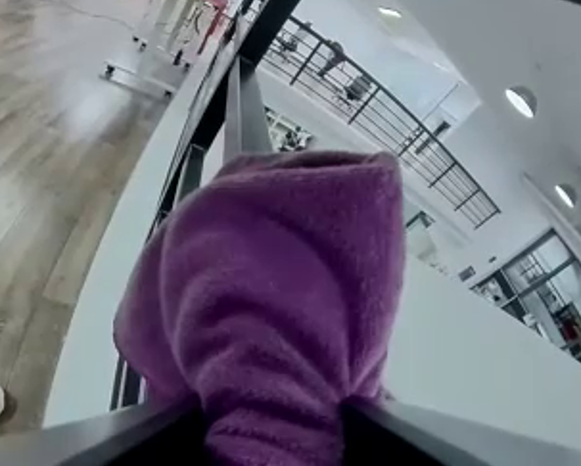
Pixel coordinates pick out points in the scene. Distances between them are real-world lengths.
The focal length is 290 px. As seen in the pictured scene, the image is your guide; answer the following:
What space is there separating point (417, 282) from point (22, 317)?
1818mm

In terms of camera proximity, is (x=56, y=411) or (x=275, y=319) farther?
(x=56, y=411)

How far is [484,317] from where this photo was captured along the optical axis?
1.233 meters

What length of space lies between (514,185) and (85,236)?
8.224 metres

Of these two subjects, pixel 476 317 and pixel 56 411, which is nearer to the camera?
pixel 56 411

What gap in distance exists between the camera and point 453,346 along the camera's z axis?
128.6 cm

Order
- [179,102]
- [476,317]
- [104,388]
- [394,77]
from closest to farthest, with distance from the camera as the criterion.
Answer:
[104,388], [476,317], [179,102], [394,77]

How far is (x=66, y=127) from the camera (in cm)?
115.1

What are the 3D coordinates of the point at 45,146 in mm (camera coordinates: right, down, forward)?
(-1064, -405, 1001)

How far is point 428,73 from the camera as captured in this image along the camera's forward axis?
6166 millimetres

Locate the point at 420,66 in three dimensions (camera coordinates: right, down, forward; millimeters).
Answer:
(3247, -4172, 6438)

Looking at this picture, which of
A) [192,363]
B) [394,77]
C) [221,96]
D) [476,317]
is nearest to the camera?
[192,363]

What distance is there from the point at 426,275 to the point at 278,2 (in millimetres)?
1590

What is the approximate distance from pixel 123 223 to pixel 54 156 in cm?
55.0

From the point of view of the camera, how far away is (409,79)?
663.0cm

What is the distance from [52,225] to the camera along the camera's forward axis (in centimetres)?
81.3

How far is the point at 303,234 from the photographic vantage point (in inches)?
3.08

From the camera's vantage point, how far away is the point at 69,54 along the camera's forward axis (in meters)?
1.613

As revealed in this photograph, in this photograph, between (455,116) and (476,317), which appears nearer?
(476,317)

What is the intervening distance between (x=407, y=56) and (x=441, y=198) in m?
4.018

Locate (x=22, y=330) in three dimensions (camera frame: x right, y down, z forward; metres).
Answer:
(-0.708, 0.245, 0.553)

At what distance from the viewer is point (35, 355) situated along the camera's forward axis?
538mm

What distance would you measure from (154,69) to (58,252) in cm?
198.4
